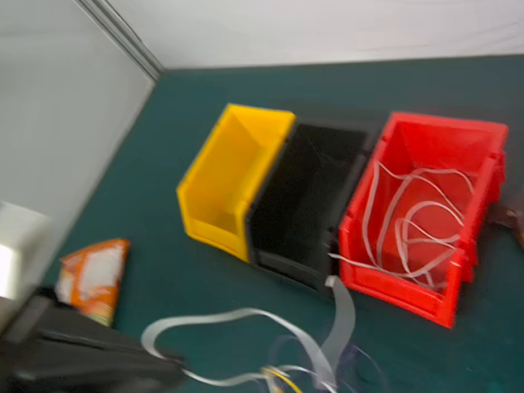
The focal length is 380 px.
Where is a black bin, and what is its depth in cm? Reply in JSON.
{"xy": [312, 178], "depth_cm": 52.0}
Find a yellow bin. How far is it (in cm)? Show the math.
Pixel: (230, 166)
Opposite edges: (206, 243), (250, 107)
Size in the image = √((250 - 206)² + (243 - 107)²) = 143 px
Real size ≈ 18.7 cm
Depth = focal length · real size / size in the image = 380 · 18.7 / 143 = 49.7 cm
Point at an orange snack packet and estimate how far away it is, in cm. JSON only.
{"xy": [93, 268], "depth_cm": 59.7}
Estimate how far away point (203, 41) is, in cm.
75.9
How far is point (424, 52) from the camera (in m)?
0.578
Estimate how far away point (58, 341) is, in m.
0.202
